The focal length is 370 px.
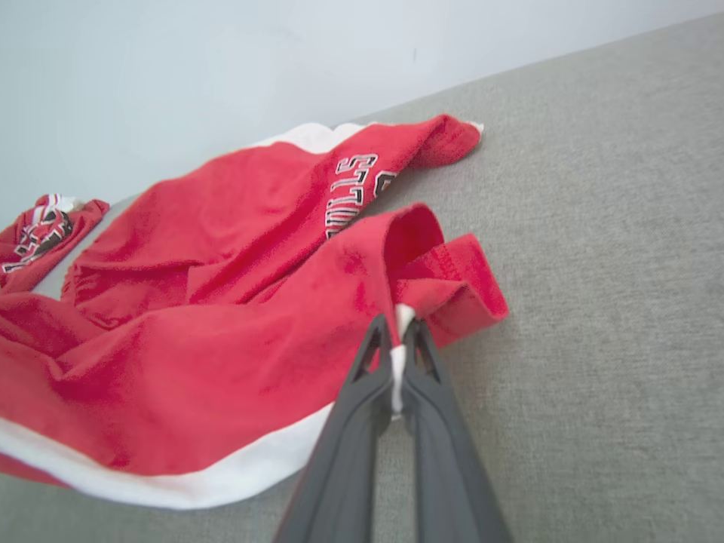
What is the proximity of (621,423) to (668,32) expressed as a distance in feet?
1.095

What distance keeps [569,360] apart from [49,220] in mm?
602

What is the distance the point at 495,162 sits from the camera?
0.735 feet

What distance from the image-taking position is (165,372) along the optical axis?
163 millimetres

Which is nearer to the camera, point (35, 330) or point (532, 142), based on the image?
point (35, 330)

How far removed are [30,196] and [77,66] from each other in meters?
0.447

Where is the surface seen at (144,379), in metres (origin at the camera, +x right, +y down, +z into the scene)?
(-0.093, 0.046, 0.167)

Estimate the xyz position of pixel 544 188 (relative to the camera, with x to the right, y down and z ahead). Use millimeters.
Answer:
(99, -45, 191)

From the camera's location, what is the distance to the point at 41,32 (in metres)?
0.593

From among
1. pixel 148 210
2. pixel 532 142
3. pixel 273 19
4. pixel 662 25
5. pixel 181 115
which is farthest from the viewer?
pixel 181 115

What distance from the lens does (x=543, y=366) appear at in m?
0.138

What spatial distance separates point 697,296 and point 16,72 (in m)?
0.960

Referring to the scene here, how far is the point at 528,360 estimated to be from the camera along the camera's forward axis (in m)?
0.142

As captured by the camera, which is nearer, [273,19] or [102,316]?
[102,316]

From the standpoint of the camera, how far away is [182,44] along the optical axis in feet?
1.835

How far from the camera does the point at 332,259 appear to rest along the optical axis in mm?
140

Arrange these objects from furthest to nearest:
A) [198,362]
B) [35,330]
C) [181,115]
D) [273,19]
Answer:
1. [181,115]
2. [273,19]
3. [35,330]
4. [198,362]

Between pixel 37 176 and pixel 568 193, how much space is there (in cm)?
106.7

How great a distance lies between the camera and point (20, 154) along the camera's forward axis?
814 mm

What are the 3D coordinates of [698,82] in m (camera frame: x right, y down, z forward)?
(0.209, -0.119, 0.204)

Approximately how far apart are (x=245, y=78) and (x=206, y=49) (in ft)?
0.208

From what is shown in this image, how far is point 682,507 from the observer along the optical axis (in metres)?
0.098

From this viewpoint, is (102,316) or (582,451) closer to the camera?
(582,451)
